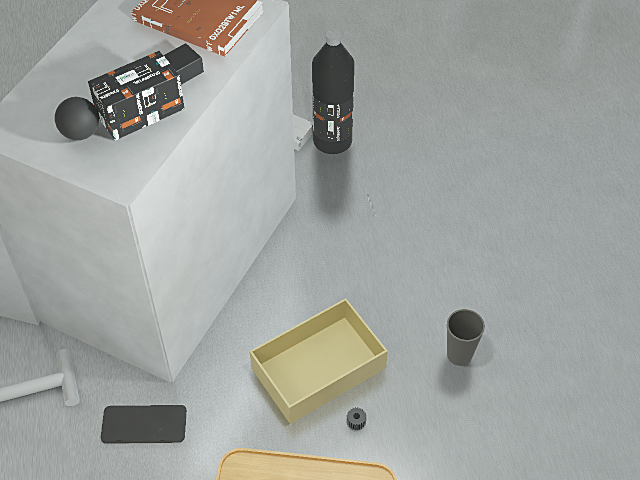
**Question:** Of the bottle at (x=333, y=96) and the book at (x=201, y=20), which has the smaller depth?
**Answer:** the book

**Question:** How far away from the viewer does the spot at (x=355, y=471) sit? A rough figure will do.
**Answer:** 1.8 metres

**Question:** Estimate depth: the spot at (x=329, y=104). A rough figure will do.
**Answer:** 2.2 metres

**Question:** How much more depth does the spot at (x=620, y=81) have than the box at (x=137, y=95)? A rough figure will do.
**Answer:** 0.9 metres

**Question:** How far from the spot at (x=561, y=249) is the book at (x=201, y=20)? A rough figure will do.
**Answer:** 0.9 metres

